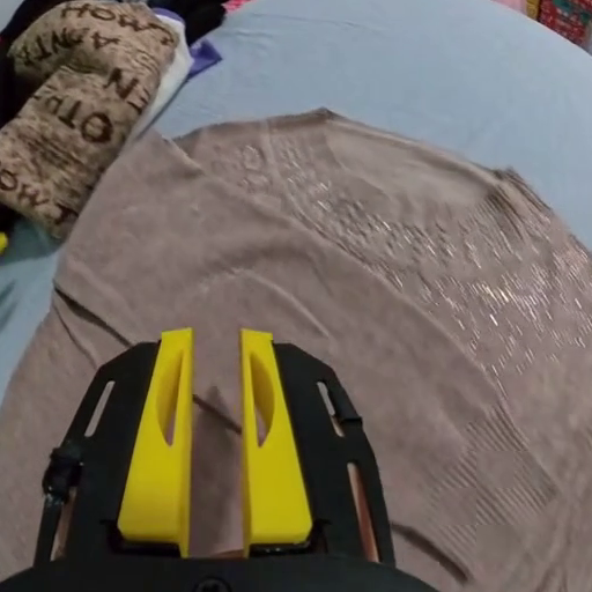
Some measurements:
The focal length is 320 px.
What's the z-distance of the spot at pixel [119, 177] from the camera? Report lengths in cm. 28.9 cm
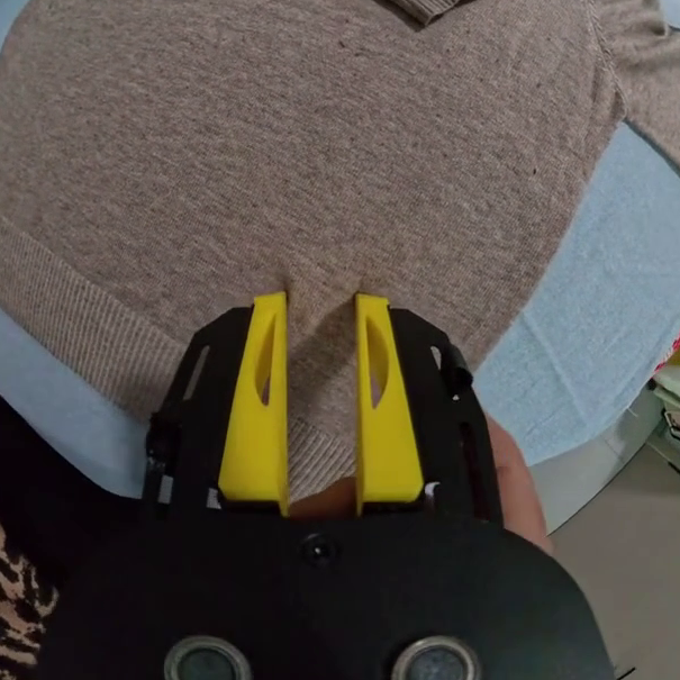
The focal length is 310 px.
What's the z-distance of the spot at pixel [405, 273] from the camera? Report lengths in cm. 15.8 cm
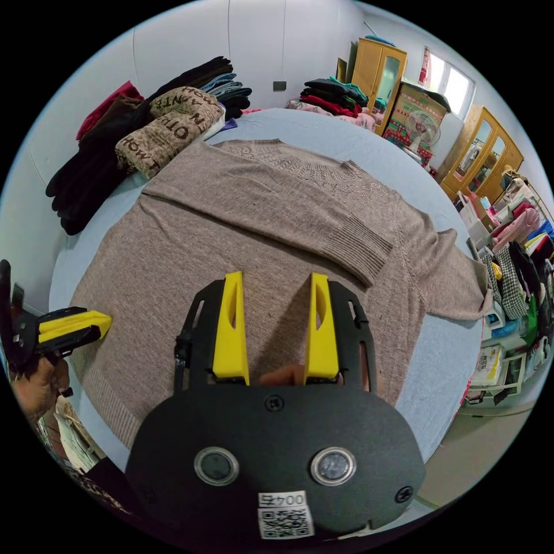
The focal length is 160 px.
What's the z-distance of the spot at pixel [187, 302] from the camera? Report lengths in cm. 14.8 cm
